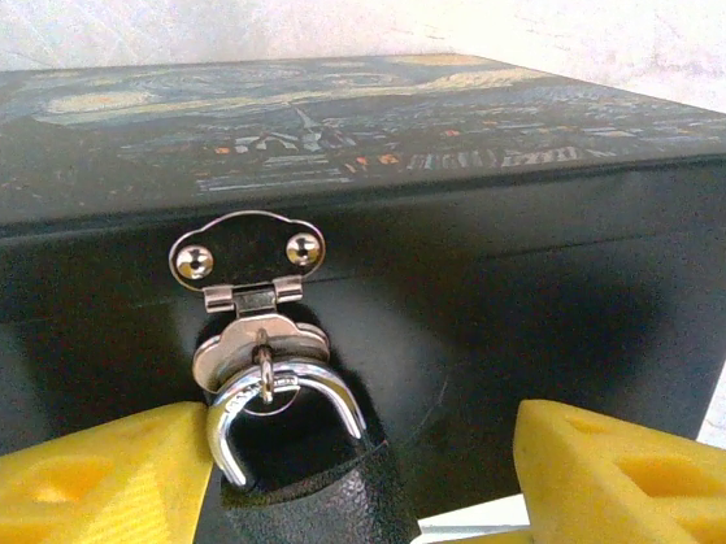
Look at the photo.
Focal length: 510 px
Q: How far must the end effector travel sideways and vertically to aim directly at the small silvery metal hasp at (250, 261)? [m] Round it.
A: Translate 0.02 meters left and 0.03 meters up.
Q: aligned with the dark rectangular box at (573, 273) within 0.024 meters? True or false?
A: false
Q: What's the range from the camera to the tiny blackish padlock at (314, 497)? [m] Round it.
A: Close to 0.09 meters.
